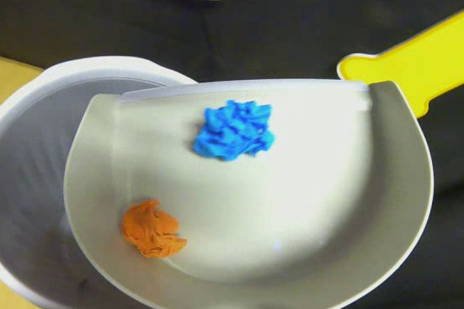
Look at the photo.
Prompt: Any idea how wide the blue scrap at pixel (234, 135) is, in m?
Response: 0.04 metres wide.

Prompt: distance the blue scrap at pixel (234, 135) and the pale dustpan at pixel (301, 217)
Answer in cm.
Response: Around 7 centimetres.

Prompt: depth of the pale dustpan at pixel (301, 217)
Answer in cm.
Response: About 15 centimetres from the camera.

